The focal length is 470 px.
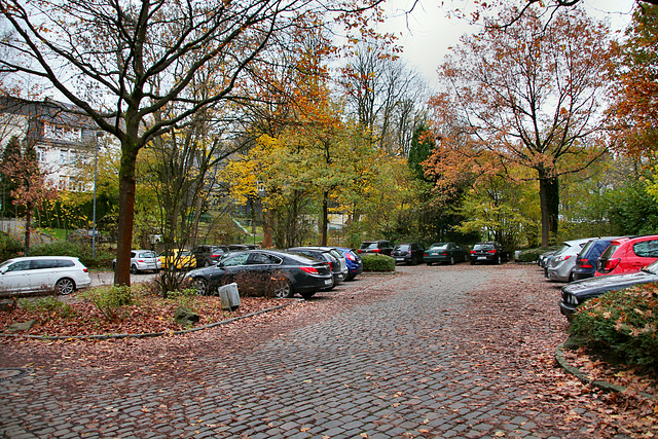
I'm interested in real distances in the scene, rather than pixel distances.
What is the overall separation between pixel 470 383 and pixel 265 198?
25.5 metres

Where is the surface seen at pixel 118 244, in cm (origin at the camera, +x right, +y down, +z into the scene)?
(-533, 63, 1196)

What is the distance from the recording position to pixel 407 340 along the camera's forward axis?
301 inches

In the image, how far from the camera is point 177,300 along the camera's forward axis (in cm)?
1181

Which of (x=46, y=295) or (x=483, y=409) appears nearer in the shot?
(x=483, y=409)

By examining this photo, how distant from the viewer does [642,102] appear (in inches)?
504

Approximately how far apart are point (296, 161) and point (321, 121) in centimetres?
1131

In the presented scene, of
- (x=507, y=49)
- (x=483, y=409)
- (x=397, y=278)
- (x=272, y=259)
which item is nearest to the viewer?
(x=483, y=409)

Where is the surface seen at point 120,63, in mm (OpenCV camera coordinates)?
(-5798, -4352, 13133)

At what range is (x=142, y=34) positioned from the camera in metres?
12.2

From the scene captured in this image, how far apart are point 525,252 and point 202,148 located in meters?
21.5

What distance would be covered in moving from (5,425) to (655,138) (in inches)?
640

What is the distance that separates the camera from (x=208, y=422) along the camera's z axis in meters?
4.35

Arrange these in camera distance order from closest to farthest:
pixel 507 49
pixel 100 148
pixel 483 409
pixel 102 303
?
pixel 483 409 → pixel 102 303 → pixel 507 49 → pixel 100 148

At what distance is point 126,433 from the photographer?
4156mm

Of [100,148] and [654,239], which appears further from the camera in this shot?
[100,148]

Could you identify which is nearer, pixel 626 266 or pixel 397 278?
pixel 626 266

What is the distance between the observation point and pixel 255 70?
13492 millimetres

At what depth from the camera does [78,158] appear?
126 feet

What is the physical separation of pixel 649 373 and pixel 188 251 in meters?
11.4

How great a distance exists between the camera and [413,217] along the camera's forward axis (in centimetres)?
3822

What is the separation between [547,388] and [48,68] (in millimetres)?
12289

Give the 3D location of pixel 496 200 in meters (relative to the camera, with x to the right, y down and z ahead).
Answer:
(12.95, -1.43, 36.56)
